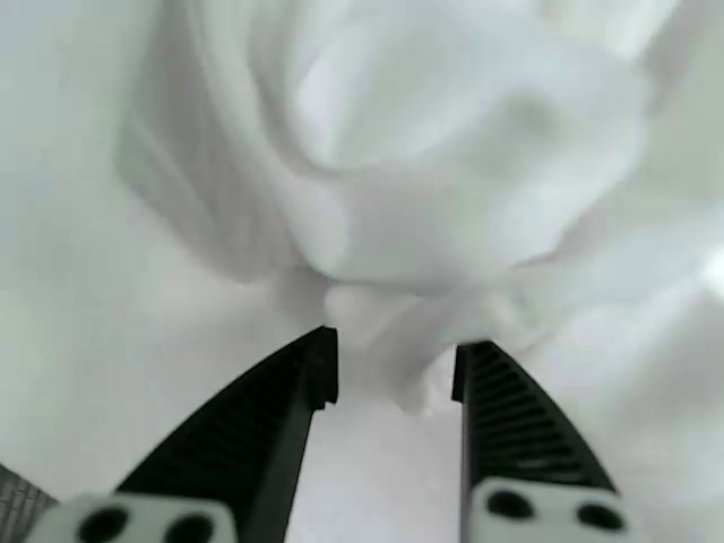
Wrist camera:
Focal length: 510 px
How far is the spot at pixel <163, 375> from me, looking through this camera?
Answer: It's about 16.9 centimeters away.
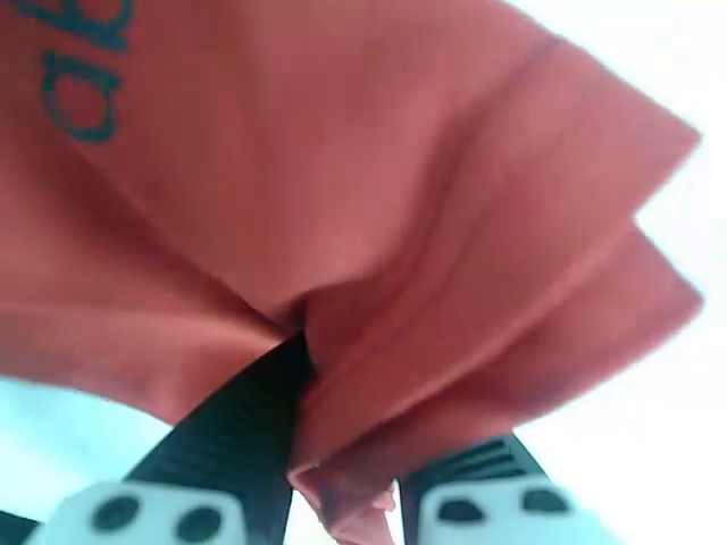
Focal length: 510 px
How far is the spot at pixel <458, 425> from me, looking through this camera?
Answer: It's about 9.0 centimeters away.
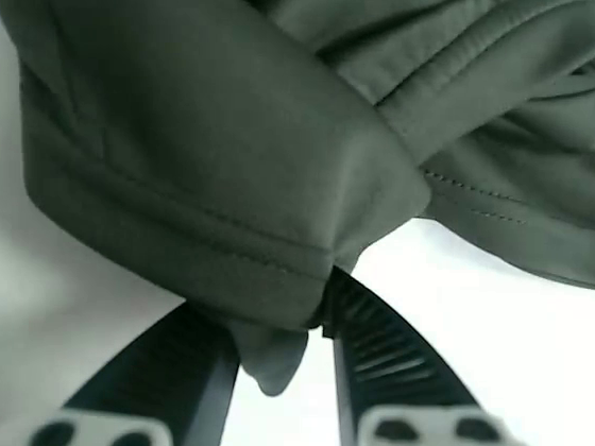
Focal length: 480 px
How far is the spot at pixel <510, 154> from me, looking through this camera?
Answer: It's about 14.9 centimeters away.
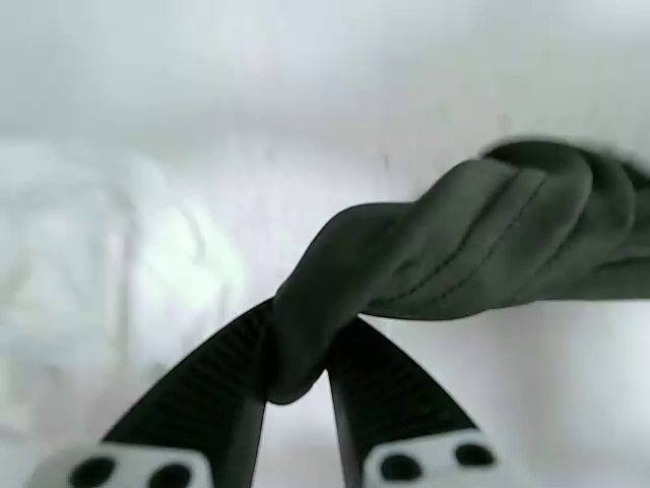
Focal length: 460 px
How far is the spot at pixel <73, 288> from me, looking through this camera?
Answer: It's about 26.9 centimeters away.
